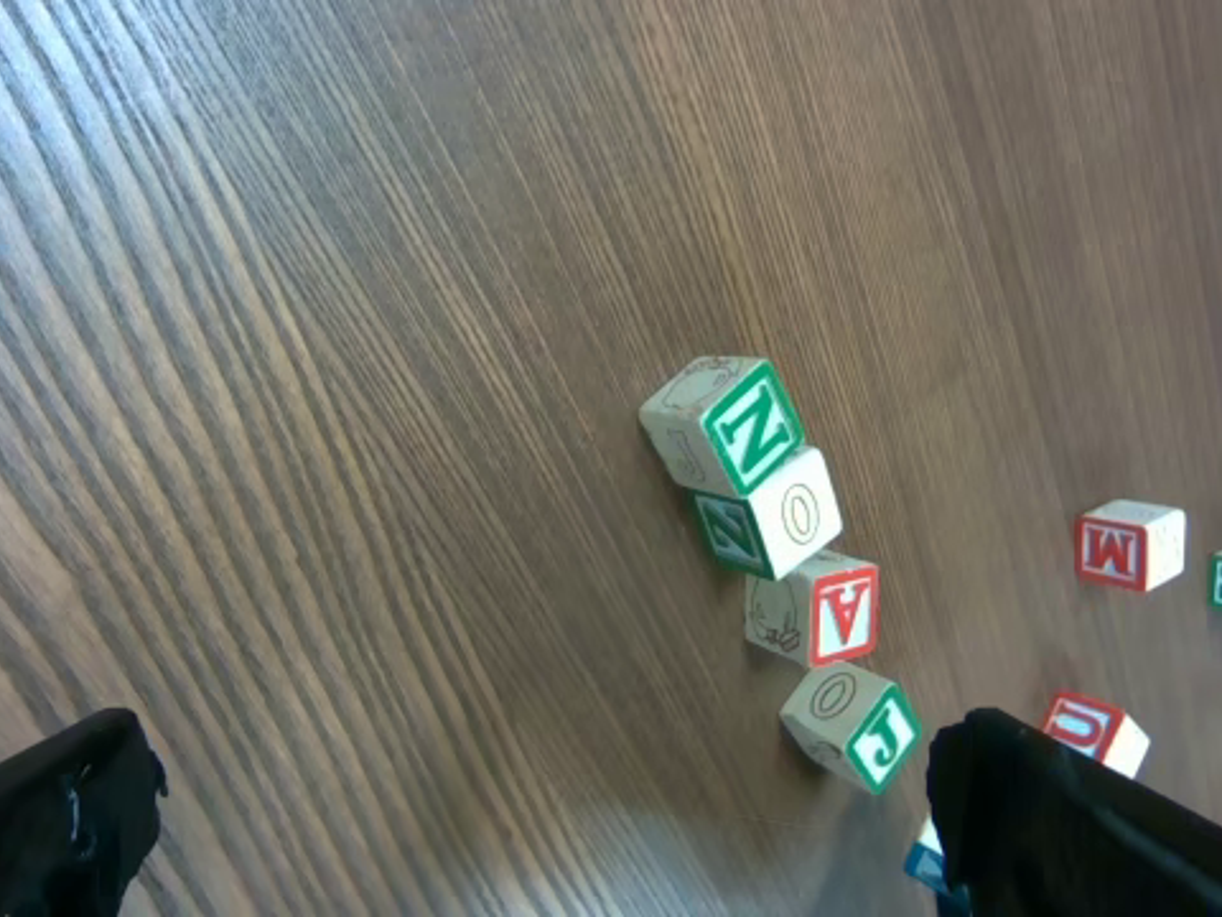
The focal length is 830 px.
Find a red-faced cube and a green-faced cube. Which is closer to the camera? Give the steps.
Red-faced cube: at (813, 610), depth ≈ 25.1 cm
Green-faced cube: at (721, 424), depth ≈ 22.5 cm
Depths: 22.5 < 25.1
Closer to the camera: green-faced cube
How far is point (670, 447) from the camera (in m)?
0.244
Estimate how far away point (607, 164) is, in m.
0.232
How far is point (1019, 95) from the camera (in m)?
0.314
